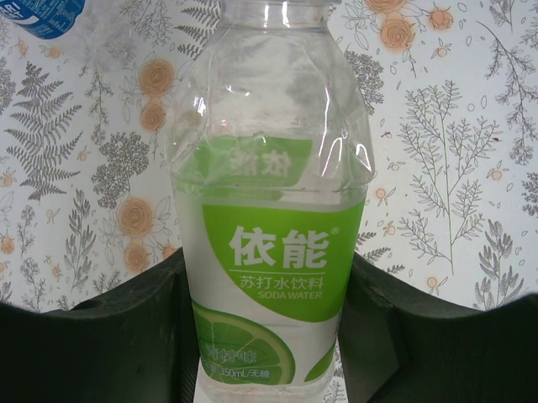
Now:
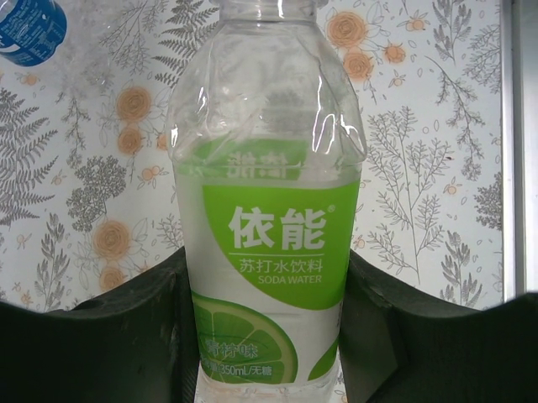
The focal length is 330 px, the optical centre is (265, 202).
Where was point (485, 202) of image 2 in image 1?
[534, 190]
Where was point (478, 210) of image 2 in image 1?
[526, 198]
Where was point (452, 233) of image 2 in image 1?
[494, 223]
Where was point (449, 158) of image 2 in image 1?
[496, 139]
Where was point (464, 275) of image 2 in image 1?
[504, 268]
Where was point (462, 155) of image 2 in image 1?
[512, 136]
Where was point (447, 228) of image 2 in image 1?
[488, 217]
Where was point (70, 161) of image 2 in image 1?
[94, 137]
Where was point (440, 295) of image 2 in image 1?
[474, 287]
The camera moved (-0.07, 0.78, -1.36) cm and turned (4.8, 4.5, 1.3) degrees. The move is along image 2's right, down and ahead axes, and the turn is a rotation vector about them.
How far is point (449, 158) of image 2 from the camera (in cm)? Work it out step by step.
Same point in image 1: (496, 139)
Lens distortion: small
Corrected for the turn = (496, 139) rotated by (-4.8, -4.5, -1.3) degrees = (456, 165)
Disparity in x = 456 − 449 = 7 px, too small to triangulate
Depth by eye ≈ 31.2 cm
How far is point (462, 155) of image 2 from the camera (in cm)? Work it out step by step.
Same point in image 1: (512, 136)
Lens distortion: small
Corrected for the turn = (512, 136) rotated by (-4.8, -4.5, -1.3) degrees = (470, 162)
Disparity in x = 470 − 462 = 8 px, too small to triangulate
Depth by eye ≈ 31.1 cm
